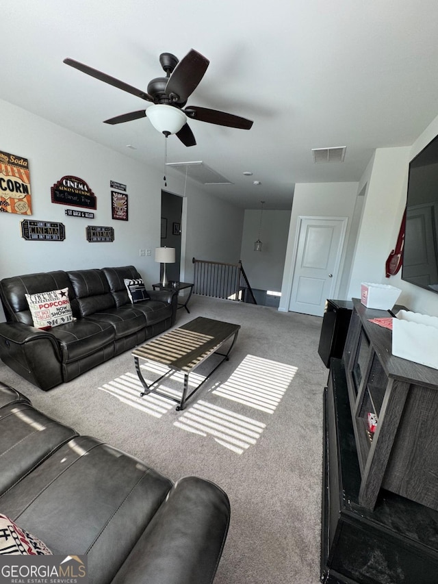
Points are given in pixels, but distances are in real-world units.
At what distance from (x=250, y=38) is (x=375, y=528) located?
2.60 meters

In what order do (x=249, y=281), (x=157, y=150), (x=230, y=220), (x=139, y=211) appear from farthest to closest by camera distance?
(x=249, y=281), (x=230, y=220), (x=139, y=211), (x=157, y=150)

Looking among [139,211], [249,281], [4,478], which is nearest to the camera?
[4,478]

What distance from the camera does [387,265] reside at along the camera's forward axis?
2877 millimetres

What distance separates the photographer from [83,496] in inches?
36.2

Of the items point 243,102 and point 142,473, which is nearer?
point 142,473

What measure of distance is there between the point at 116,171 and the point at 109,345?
280cm

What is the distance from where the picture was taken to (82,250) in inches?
138

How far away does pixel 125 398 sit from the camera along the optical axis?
2.21m

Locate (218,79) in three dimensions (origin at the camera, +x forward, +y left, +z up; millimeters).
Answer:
(1887, 3, 1687)

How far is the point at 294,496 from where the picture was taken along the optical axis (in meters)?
1.43

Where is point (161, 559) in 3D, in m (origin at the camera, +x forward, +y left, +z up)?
(0.65, 0.16, -0.74)

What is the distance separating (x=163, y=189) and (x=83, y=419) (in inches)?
168

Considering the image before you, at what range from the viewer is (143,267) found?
468 cm

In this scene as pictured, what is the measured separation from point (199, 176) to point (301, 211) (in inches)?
89.3

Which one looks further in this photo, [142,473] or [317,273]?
[317,273]

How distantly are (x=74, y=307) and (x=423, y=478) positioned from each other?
3369mm

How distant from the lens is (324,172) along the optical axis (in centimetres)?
400

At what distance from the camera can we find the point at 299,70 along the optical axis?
5.71 feet

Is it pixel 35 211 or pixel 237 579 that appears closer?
pixel 237 579

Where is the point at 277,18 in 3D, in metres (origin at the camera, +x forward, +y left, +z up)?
(1.35, -0.33, 1.56)

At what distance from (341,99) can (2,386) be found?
3.34m

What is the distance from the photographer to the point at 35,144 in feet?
9.26
